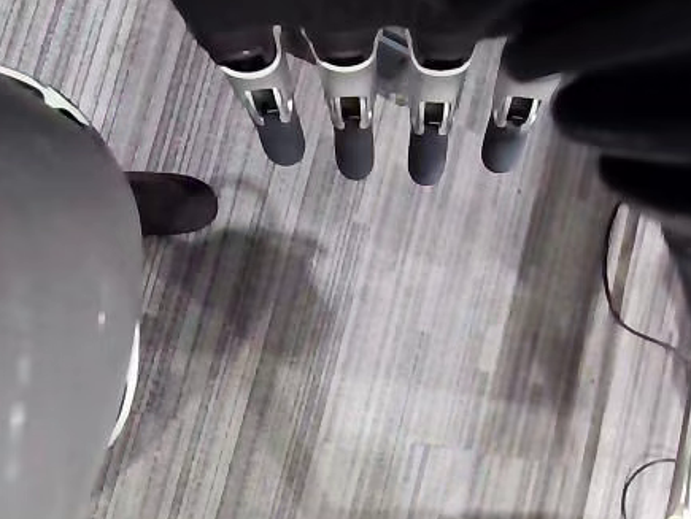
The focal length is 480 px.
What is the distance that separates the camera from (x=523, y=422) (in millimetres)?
750

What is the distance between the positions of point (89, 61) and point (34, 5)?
0.221 ft

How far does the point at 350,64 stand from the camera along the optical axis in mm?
125

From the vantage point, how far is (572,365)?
2.562ft

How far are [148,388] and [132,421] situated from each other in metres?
0.041

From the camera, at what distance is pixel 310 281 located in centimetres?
65.0

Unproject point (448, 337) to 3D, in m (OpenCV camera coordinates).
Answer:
(0.156, 0.117, 0.710)

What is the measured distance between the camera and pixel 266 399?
63.1 cm

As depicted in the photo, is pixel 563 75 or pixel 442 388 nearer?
pixel 563 75

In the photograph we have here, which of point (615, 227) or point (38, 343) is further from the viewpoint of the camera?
point (615, 227)

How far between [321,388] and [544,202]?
1.508ft

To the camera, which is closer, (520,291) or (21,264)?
(21,264)

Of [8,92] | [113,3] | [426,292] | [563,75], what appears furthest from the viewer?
[426,292]

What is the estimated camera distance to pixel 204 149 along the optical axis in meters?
0.611

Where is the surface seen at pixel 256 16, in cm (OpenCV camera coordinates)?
(-1.4, -4.0, 8.6)

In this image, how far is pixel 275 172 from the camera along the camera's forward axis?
0.637 metres

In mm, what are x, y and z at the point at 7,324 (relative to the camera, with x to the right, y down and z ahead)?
(-84, 17, 134)

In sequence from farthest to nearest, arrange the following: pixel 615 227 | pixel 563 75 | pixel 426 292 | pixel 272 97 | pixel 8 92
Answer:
pixel 615 227
pixel 426 292
pixel 8 92
pixel 272 97
pixel 563 75

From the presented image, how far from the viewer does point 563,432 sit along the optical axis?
2.541 feet

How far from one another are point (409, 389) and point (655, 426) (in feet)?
1.760

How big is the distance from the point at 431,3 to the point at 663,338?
39.15 inches

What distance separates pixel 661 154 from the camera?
0.220 ft

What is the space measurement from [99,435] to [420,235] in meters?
0.557
